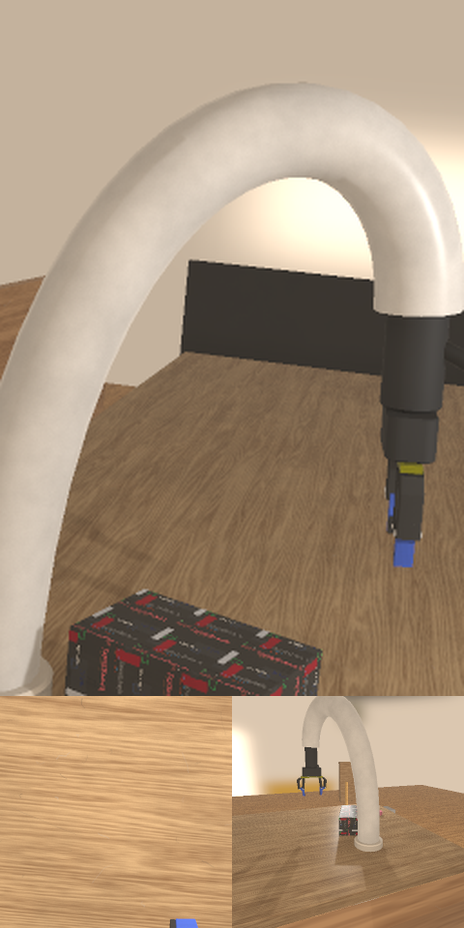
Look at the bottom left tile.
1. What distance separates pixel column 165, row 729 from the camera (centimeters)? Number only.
19.8
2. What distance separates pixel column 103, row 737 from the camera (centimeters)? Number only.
20.4
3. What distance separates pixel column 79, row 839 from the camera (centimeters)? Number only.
22.4
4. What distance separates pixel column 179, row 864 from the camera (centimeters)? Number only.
21.9
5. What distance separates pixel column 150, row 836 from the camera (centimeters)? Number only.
21.7
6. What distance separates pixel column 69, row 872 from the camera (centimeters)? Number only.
23.1
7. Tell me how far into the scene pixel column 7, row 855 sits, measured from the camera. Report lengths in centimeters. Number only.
23.4
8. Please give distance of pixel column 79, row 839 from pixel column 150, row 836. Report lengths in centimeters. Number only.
4.6
